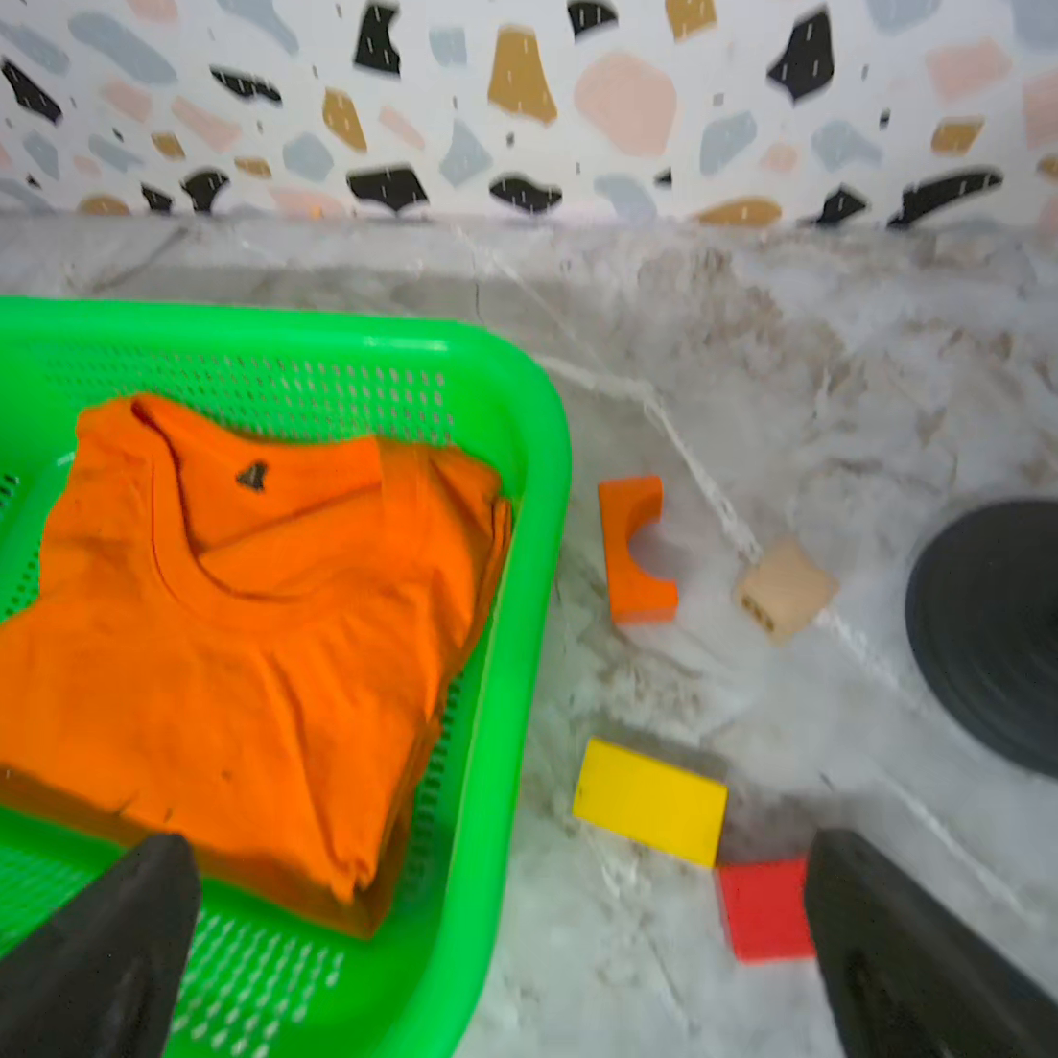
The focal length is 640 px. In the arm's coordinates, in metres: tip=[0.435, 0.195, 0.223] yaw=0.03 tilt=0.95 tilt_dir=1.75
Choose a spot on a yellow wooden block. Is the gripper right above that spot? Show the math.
Yellow wooden block: pixel (643, 798)
Where the gripper would land: (603, 854)
Error right in the picture ~ 0.019 m
Error up in the picture ~ 0.019 m
Picture right, in the arm's axes = (cos(yaw), sin(yaw)) = (cos(0.03), sin(0.03)) = (1.000, 0.030)
Picture up, in the arm's axes = (-sin(yaw), cos(yaw)) = (-0.030, 1.000)
Move = error right * picture right + error up * picture up = 0.019 * (1.000, 0.030) + 0.019 * (-0.030, 1.000) = (0.018, 0.020) m
Target = tip + move = (0.435, 0.195) + (0.018, 0.020) = (0.453, 0.215) m
Distance to move = sqrt(0.018**2 + 0.020**2) = 0.027 m
Lined up (within 0.02 m)? 0.027 >= 0.02, so no
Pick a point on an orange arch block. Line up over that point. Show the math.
Orange arch block: pixel (643, 599)
Where the gripper would land: (603, 854)
Error right in the picture ~ 0.025 m
Error up in the picture ~ 0.094 m
Picture right, in the arm's axes = (cos(yaw), sin(yaw)) = (cos(0.03), sin(0.03)) = (1.000, 0.030)
Picture up, in the arm's axes = (-sin(yaw), cos(yaw)) = (-0.030, 1.000)
Move = error right * picture right + error up * picture up = 0.025 * (1.000, 0.030) + 0.094 * (-0.030, 1.000) = (0.022, 0.095) m
Target = tip + move = (0.435, 0.195) + (0.022, 0.095) = (0.457, 0.290) m
Distance to move = sqrt(0.022**2 + 0.095**2) = 0.098 m
Already lined up (within 0.02 m)? 0.098 >= 0.02, so no
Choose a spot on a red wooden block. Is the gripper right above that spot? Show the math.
Red wooden block: pixel (764, 890)
Where the gripper would land: (603, 854)
Error right in the picture ~ 0.060 m
Error up in the picture ~ -0.010 m
Picture right, in the arm's axes = (cos(yaw), sin(yaw)) = (cos(0.03), sin(0.03)) = (1.000, 0.030)
Picture up, in the arm's axes = (-sin(yaw), cos(yaw)) = (-0.030, 1.000)
Move = error right * picture right + error up * picture up = 0.060 * (1.000, 0.030) + (-0.010) * (-0.030, 1.000) = (0.060, -0.008) m
Target = tip + move = (0.435, 0.195) + (0.060, -0.008) = (0.495, 0.187) m
Distance to move = sqrt(0.060**2 + (-0.008)**2) = 0.061 m
Lined up (within 0.02 m)? 0.061 >= 0.02, so no
